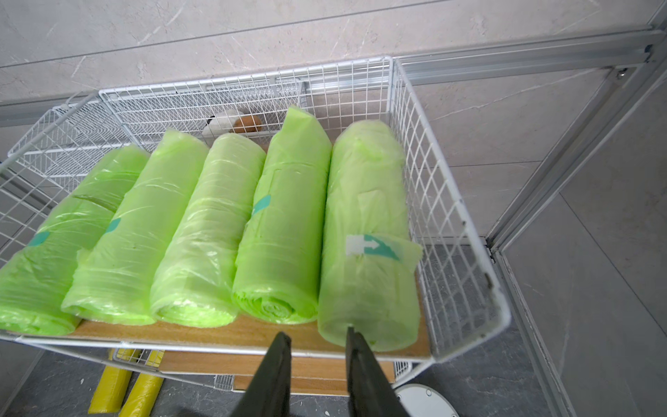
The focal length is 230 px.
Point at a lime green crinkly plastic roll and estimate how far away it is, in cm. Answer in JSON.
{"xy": [276, 281], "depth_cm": 11.4}
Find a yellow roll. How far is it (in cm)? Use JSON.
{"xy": [140, 403], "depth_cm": 45.0}
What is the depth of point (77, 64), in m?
0.360
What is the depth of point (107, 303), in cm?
12.9
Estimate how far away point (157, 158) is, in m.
0.187
